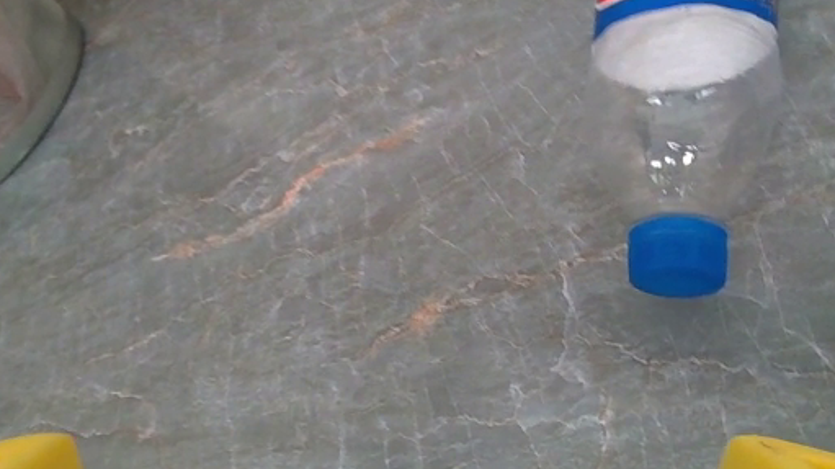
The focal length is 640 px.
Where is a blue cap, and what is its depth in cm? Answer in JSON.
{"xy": [678, 250], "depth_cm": 19.8}
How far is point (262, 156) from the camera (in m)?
0.370
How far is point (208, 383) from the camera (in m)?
0.314
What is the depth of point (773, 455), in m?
0.082
